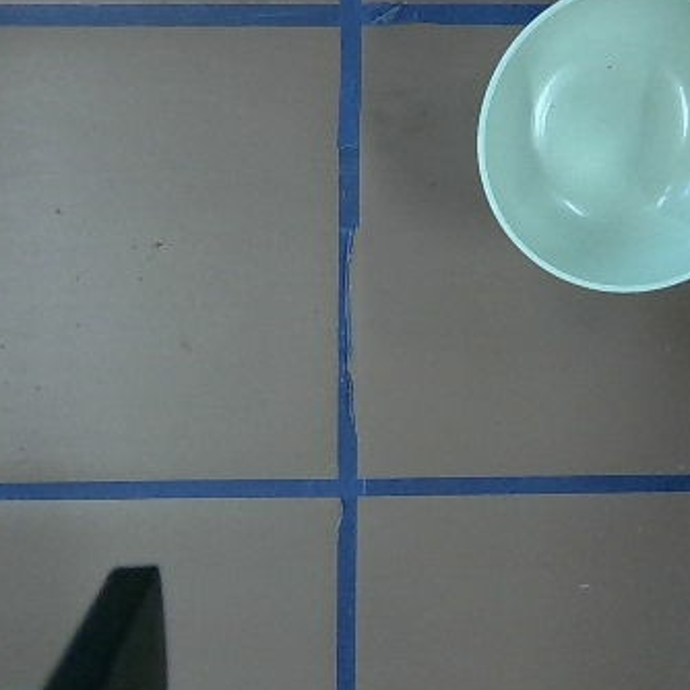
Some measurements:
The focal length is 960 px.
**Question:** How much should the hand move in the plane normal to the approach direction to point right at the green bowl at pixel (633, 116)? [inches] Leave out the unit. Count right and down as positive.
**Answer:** [4.3, -3.2]

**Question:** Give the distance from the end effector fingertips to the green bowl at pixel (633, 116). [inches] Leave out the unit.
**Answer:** 13.4

